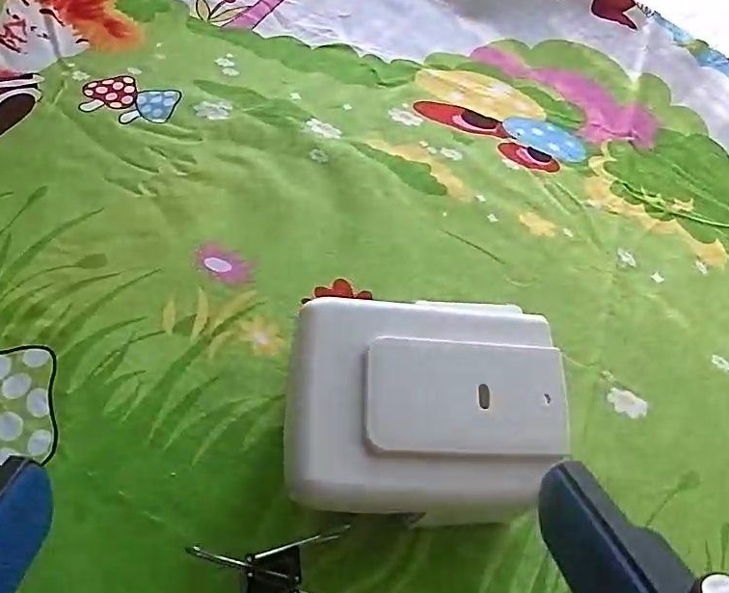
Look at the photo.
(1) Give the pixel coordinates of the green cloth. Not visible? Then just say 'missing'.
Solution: 190,192
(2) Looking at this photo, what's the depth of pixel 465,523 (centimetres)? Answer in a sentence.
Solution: That's 18.4 centimeters.
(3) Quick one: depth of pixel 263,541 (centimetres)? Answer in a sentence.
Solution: It's 17.6 centimeters away.
